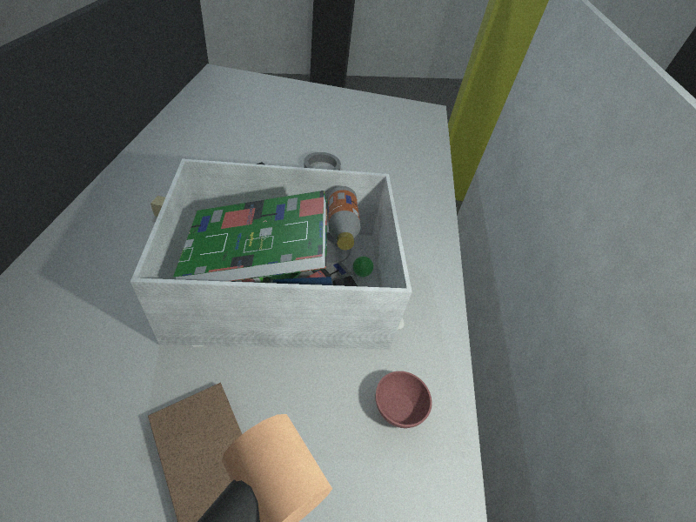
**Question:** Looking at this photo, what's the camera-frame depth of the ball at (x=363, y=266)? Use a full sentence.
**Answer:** In camera coordinates, the ball at (x=363, y=266) has a depth of 78.6cm.

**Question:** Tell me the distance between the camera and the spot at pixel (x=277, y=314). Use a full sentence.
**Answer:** From where the picture was taken, the spot at pixel (x=277, y=314) is about 61.4cm away.

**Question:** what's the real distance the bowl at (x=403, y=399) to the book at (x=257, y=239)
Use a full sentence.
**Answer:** Measured in 3D, the distance from the bowl at (x=403, y=399) to the book at (x=257, y=239) is 35.4cm.

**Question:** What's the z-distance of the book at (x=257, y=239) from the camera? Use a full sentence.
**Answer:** From where the picture was taken, the book at (x=257, y=239) is about 61.4cm away.

